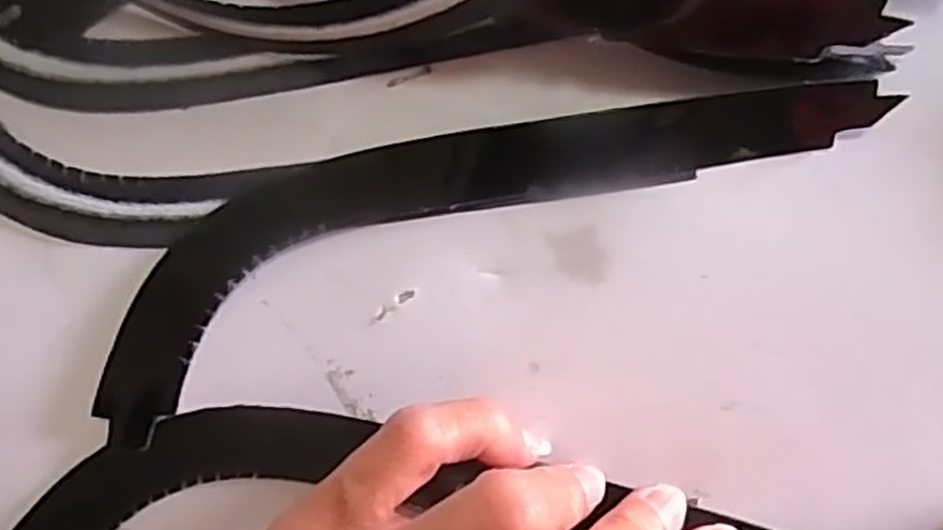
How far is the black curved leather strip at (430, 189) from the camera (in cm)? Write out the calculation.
Edges: (96, 417), (867, 84)
Actual span ≈ 20.8 cm
Span in pixels = √((867 - 96)² + (417 - 84)²) = 840 px
Focal length ≈ 750 px
Distance from the camera = focal length × actual span / span in pixels = 750 × 20.8 / 840 = 18.6 cm
